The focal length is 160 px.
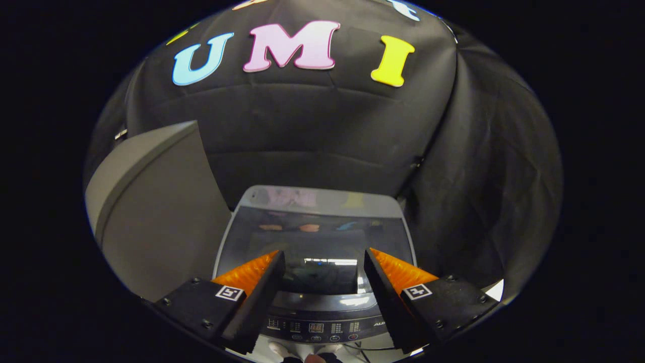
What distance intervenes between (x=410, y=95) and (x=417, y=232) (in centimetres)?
83.1

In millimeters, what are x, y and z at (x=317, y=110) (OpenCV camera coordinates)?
(-32, -356, 589)

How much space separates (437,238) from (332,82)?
37.91 inches

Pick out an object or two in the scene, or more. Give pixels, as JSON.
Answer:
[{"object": "grey panel", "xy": [161, 201]}]

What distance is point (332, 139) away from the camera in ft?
2.259

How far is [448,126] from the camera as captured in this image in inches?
22.11

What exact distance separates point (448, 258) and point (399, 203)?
51.7cm

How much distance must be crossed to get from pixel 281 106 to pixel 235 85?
23.5 centimetres

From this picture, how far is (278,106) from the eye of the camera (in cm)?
56.1

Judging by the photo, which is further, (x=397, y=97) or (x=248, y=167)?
(x=248, y=167)

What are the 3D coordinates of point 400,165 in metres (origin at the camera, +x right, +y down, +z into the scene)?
(0.397, -0.141, 0.804)

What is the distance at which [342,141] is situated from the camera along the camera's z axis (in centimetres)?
70.1

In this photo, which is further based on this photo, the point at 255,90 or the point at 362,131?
the point at 362,131

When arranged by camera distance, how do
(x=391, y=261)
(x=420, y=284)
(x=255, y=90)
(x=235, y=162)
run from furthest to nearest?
1. (x=235, y=162)
2. (x=255, y=90)
3. (x=391, y=261)
4. (x=420, y=284)

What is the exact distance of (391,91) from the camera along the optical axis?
52.6 cm

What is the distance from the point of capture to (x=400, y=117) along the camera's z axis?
61.1 centimetres

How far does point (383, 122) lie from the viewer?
2.072 ft

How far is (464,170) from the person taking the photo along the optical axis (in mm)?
526
